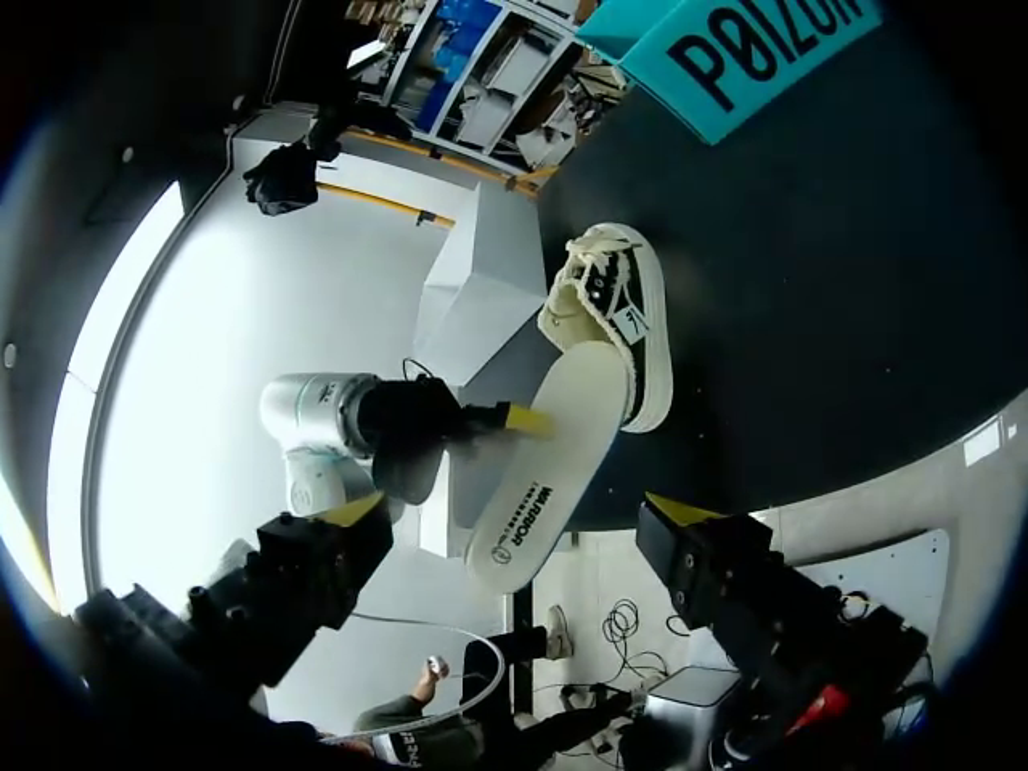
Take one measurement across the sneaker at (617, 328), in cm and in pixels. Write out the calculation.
Real size ~ 12.5 cm
Endpoints: (546, 335), (665, 324)
Size in the image = sqrt((665 - 546)**2 + (335 - 324)**2) = 120 px
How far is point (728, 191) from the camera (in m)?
0.262
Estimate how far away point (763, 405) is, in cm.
21.6
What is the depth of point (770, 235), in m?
0.220
